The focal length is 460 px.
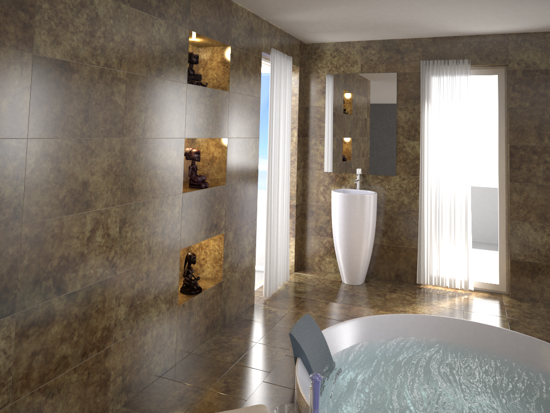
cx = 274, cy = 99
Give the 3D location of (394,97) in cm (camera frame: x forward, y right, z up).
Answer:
(486, 125, 2)

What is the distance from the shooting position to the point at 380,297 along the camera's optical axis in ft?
13.9

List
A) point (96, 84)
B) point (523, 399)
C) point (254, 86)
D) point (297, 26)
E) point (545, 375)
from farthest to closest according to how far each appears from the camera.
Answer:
point (297, 26) > point (254, 86) > point (545, 375) > point (523, 399) > point (96, 84)

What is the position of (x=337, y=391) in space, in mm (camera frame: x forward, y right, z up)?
(2522, 340, -1585)

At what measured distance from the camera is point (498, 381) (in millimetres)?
2697

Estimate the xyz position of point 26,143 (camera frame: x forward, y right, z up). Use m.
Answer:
(1.94, -1.04, -0.18)

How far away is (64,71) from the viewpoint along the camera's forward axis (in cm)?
213

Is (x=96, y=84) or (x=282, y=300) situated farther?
(x=282, y=300)

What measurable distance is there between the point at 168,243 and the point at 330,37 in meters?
2.88

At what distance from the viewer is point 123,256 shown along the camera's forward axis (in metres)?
2.49

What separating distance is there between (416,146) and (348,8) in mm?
1784

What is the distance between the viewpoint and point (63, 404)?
6.96 ft

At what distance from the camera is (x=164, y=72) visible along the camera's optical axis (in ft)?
9.27

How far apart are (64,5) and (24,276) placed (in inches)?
46.6

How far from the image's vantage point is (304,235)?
5135 millimetres

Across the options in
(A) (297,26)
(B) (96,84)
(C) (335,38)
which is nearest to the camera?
(B) (96,84)

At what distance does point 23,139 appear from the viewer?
6.34 ft

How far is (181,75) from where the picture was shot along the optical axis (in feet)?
9.84

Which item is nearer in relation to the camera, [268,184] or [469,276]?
[268,184]

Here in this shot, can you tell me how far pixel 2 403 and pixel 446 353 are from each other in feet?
8.24

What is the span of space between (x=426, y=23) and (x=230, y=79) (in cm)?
189

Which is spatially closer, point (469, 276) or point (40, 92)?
point (40, 92)

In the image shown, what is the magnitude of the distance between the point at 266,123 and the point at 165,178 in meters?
2.37
